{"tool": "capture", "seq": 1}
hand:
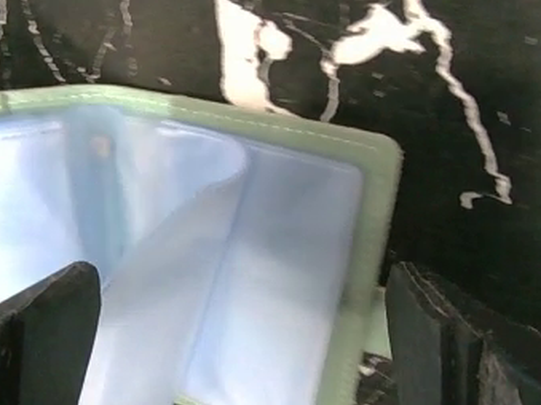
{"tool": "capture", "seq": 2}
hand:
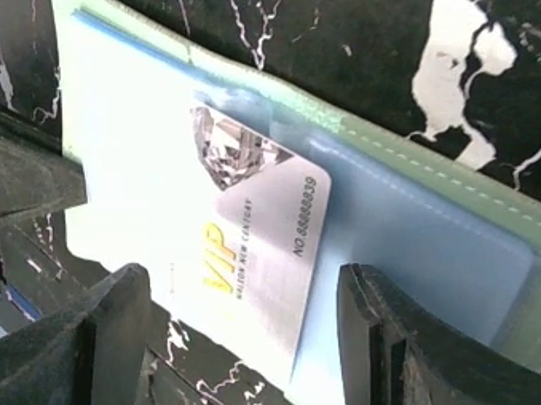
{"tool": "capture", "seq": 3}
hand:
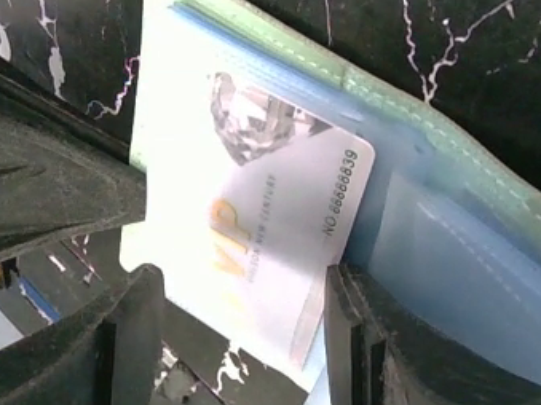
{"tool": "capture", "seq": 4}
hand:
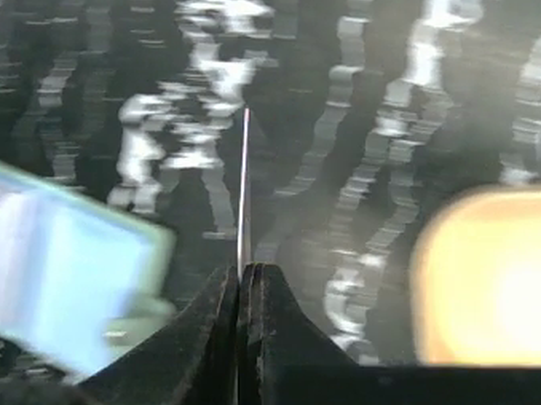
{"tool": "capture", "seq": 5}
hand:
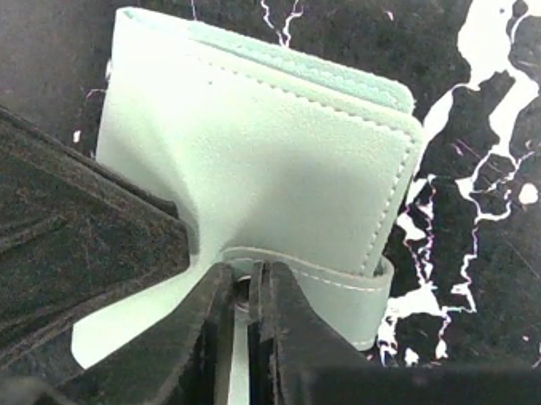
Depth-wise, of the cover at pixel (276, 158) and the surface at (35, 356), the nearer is the cover at pixel (276, 158).
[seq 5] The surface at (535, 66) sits 13.2 cm from the camera.
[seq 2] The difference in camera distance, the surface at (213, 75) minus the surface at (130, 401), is 2.8 cm.
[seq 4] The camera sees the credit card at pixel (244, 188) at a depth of 33.7 cm.
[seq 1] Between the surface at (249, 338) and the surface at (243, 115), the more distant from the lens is the surface at (249, 338).
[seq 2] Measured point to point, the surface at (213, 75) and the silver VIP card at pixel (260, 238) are 4.2 cm apart.
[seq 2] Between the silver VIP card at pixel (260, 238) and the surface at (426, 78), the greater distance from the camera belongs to the silver VIP card at pixel (260, 238).
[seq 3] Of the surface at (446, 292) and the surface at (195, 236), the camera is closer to the surface at (446, 292).
